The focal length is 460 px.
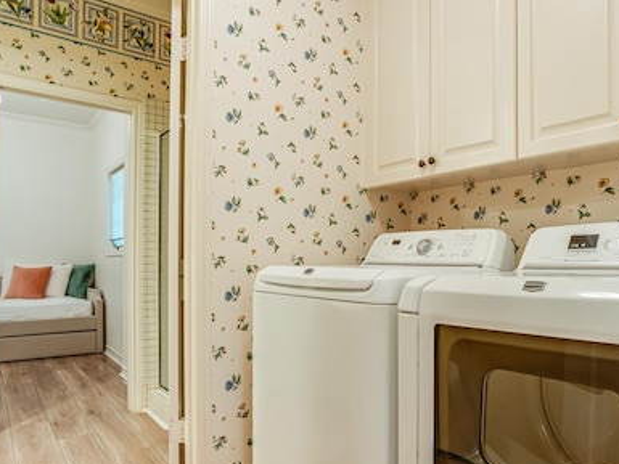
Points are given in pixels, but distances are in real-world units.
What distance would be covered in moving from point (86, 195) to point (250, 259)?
5.09 m

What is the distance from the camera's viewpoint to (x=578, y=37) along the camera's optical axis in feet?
4.31

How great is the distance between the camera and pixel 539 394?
844mm

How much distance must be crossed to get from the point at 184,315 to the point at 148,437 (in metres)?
1.21

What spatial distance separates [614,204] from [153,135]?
2848mm

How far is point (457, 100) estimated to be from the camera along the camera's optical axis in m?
1.68

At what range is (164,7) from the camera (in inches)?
127

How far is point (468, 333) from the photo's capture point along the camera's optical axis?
957mm

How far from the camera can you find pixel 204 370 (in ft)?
5.59

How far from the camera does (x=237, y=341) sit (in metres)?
1.78

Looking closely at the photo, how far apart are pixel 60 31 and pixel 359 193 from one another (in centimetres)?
221

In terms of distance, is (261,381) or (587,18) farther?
(261,381)

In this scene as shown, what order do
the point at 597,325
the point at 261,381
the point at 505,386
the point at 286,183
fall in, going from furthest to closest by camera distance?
the point at 286,183, the point at 261,381, the point at 505,386, the point at 597,325

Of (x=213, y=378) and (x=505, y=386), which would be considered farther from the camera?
(x=213, y=378)

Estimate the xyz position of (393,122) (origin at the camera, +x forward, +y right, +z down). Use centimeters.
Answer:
(197, 37, -46)

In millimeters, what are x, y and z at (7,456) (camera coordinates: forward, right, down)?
(2453, -1485, 1135)

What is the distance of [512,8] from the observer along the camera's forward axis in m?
1.50

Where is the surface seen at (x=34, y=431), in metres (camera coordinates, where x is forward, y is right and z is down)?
(2.77, -1.53, 1.14)

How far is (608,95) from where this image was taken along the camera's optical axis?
1242 mm

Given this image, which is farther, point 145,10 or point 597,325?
point 145,10

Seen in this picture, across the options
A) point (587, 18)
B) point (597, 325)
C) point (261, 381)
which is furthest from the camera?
point (261, 381)

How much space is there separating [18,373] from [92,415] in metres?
1.55

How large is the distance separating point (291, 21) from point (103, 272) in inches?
162
